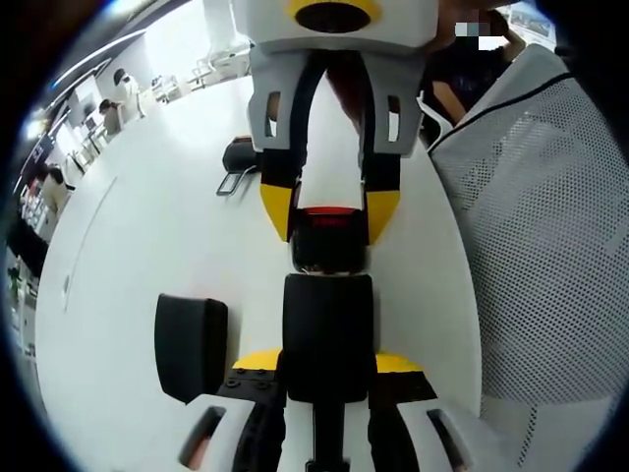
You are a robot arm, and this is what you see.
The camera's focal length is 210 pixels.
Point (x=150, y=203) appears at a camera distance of 7 inches.
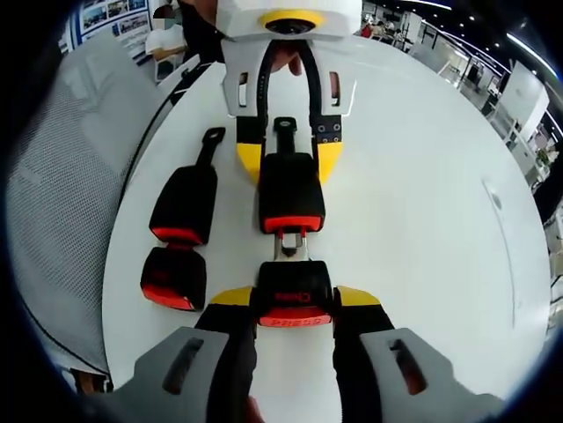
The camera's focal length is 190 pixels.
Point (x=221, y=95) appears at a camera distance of 11 inches.
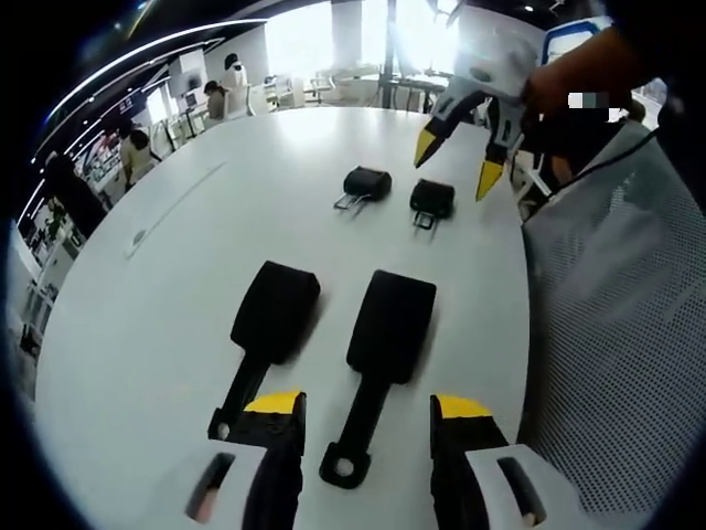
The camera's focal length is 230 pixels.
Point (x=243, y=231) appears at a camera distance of 10 inches.
